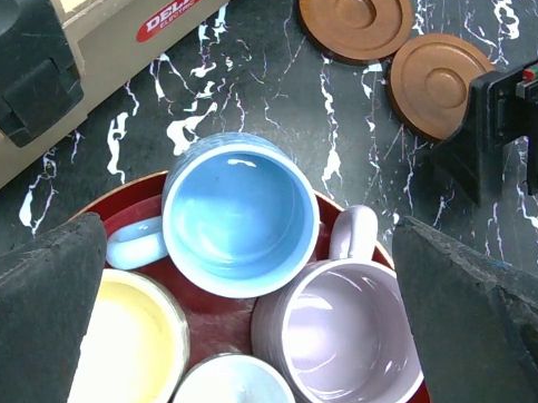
Suppose a hand presses on the camera-view right side of the mauve mug at <331, 334> and shoves it sideways; will the mauve mug at <331, 334> go away from the gripper or toward the gripper?
[A] away from the gripper
[B] toward the gripper
=> B
Reading the scene left to right like a line of text, which comes first, the light blue mug at <235, 228> or the mauve mug at <331, 334>?
[A] the light blue mug
[B] the mauve mug
=> A
